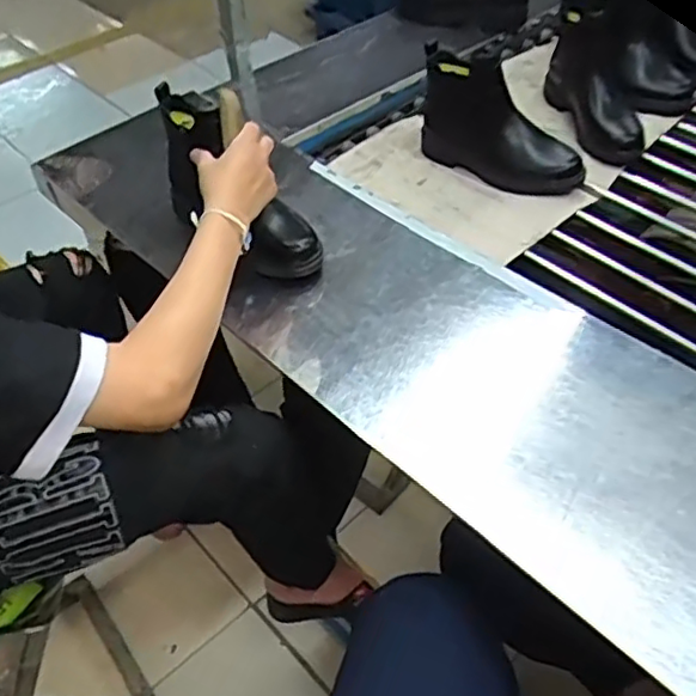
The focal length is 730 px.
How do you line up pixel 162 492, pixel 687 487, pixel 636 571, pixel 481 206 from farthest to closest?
pixel 481 206, pixel 162 492, pixel 687 487, pixel 636 571

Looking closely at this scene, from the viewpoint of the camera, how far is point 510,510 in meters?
0.64

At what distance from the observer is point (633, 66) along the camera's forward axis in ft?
3.82

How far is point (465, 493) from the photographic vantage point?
2.122 feet

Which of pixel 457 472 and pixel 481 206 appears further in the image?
pixel 481 206

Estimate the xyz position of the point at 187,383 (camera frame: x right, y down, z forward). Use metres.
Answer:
(-0.138, 0.030, 0.626)

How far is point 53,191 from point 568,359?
74.4cm

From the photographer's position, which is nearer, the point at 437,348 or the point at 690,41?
the point at 437,348

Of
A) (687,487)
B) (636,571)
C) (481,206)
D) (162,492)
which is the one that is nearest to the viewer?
(636,571)

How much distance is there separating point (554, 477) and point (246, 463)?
296 millimetres

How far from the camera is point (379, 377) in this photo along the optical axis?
2.490 ft

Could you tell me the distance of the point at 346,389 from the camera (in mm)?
745

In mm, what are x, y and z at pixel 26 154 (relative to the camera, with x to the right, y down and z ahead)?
(-1036, -623, 2349)

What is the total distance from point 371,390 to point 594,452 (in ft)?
0.73

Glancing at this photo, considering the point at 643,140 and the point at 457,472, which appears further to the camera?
the point at 643,140

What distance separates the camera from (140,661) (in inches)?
50.25

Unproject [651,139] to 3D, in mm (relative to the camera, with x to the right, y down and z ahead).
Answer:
(462, -318, 1110)

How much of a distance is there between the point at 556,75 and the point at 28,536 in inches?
36.91

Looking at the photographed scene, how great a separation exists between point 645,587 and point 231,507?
408 millimetres

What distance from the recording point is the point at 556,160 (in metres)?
1.02

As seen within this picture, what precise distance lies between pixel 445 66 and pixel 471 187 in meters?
0.17

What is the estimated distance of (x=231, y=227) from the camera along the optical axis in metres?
0.74

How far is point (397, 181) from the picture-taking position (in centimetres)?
107.0
